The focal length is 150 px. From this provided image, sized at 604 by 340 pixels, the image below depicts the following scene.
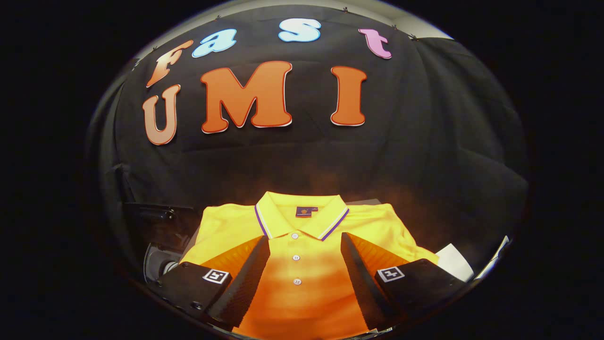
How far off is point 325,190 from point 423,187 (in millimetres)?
708

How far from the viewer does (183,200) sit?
0.618 m

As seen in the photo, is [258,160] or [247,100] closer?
[247,100]

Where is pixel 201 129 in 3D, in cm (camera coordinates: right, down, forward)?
(-43.5, -20.6, 49.3)

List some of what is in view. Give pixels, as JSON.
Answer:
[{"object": "folded yellow polo shirt", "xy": [297, 293]}, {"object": "small dark label", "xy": [306, 211]}]

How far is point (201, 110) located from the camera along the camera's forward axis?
45.5cm

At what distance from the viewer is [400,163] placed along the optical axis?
73.2 centimetres

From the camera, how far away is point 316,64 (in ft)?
1.531

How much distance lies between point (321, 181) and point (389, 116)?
50.0cm

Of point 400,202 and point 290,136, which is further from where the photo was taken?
point 400,202

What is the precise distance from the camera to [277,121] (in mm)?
552

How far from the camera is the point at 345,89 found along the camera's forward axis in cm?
53.6

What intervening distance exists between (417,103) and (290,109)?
722 millimetres

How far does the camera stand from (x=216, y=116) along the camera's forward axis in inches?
19.17

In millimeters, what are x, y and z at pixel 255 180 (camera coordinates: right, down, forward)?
(-222, 39, 645)

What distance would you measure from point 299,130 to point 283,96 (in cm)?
17.2

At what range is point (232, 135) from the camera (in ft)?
1.772

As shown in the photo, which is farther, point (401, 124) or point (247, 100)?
point (401, 124)
